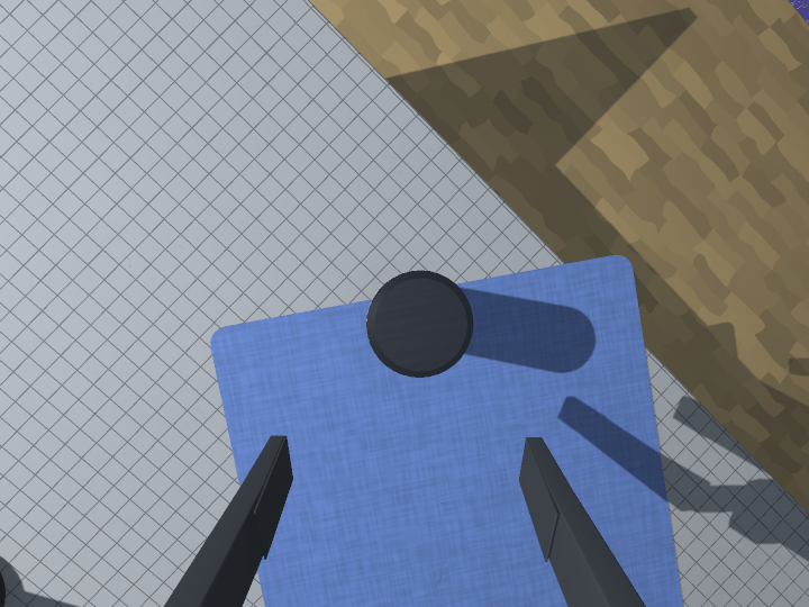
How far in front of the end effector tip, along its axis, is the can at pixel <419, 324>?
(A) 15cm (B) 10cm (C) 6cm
C
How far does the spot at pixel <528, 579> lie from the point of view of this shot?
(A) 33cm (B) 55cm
A
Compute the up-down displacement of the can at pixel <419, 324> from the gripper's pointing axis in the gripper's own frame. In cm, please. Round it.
2cm up
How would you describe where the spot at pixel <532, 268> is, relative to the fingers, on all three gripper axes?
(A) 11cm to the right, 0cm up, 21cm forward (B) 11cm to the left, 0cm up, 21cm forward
A
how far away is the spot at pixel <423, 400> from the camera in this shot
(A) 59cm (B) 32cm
B
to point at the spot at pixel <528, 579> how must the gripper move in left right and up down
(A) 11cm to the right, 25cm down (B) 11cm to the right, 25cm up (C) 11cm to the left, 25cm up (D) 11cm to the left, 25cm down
A
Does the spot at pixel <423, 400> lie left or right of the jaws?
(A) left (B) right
B
